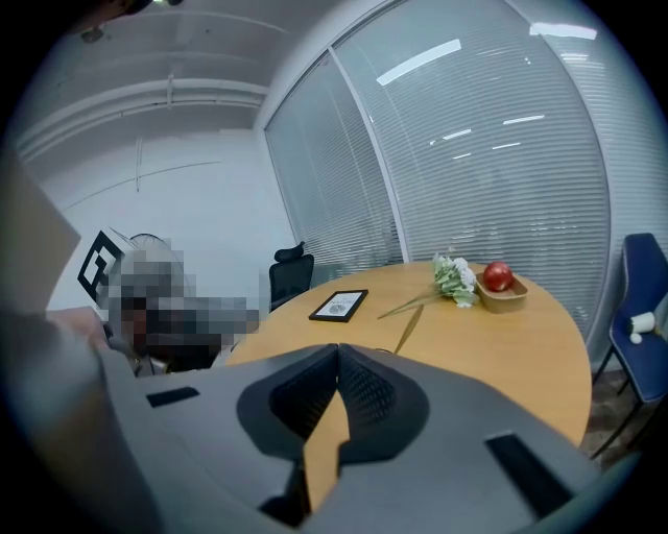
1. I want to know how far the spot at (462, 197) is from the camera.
22.0 in
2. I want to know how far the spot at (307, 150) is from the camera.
42.5 in
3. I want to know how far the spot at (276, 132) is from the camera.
48.5 in
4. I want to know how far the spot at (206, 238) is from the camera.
46.0 in
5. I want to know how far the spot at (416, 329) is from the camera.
13.1 in
